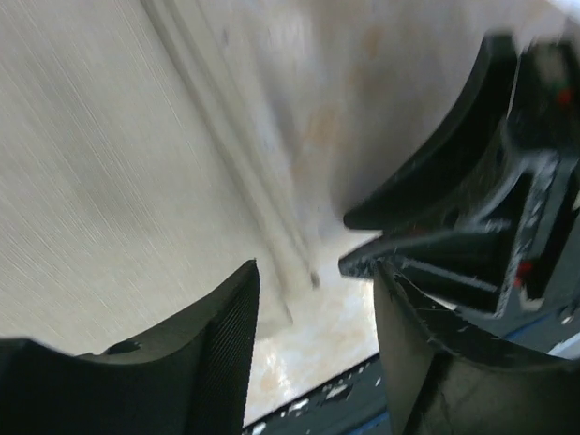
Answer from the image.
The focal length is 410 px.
please estimate depth for the spot at (491, 91)
Measure in cm.

around 15cm

the depth at the spot at (197, 21)? Measure in cm.

around 17cm

Let me know the depth of the spot at (562, 133). Measure in cm.

around 12cm

